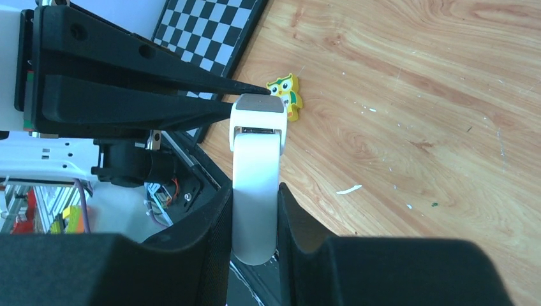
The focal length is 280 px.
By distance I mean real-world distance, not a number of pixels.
Let me check the distance from point 270,134 to point 388,37. -> The distance of point 270,134 from point 388,37 is about 12.1 inches.
From the viewpoint of this shot, is point 270,134 under 3 inches away? Return a boolean. -> false
From where this photo was taken, how far away is point 218,236? -> The depth of point 218,236 is 3.5 inches.
